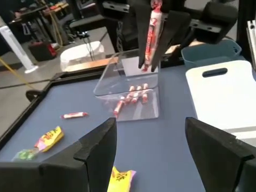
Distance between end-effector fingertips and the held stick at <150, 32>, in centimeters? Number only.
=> 13.9
